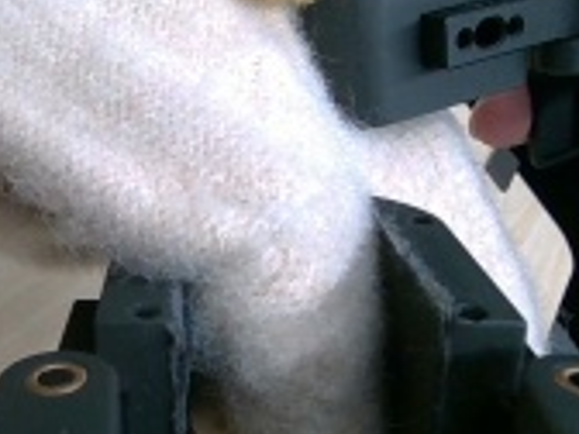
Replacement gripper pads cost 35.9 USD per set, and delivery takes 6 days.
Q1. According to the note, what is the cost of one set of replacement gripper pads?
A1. One set of replacement gripper pads costs 35.9 USD.

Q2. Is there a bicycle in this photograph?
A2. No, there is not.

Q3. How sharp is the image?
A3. It is rather soft and blurry.

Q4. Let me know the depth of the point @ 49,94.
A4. About 8.7 centimeters

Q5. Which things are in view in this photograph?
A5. A fuzzy, pale knitted item, dark gripper jaws, another dark device with small holes, part of what appears to be a fingertip, and a light wood-toned surface are in view.

